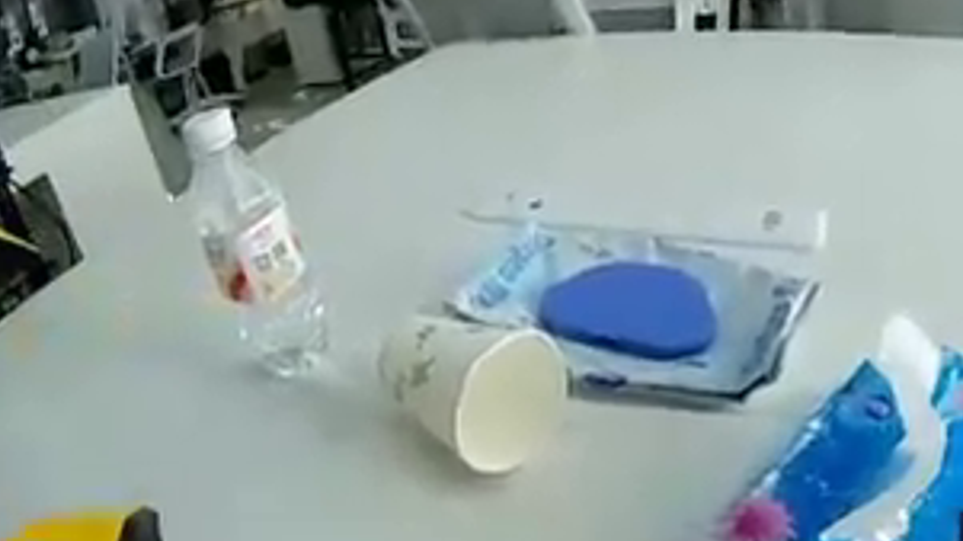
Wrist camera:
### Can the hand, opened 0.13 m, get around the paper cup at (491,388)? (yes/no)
yes

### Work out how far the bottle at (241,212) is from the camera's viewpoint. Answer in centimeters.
37.5 cm

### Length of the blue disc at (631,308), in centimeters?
10.9 cm

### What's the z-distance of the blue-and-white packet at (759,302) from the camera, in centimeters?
38.7 cm

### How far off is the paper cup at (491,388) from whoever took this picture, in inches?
12.3 in

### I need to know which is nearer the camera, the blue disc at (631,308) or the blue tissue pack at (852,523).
the blue tissue pack

